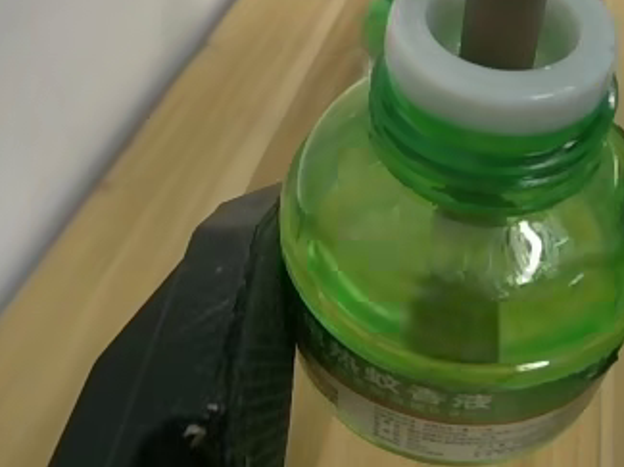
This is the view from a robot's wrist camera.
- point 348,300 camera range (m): 0.07
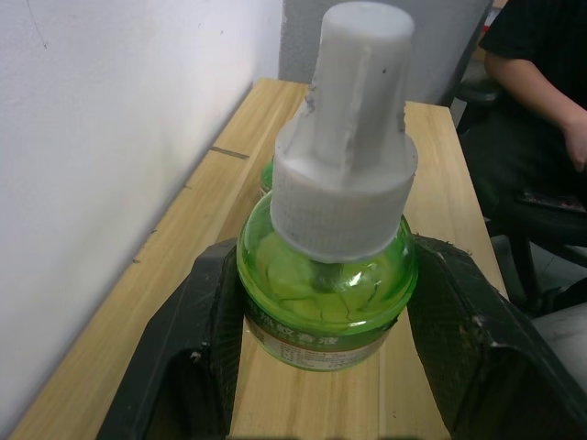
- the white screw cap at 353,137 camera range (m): 0.05
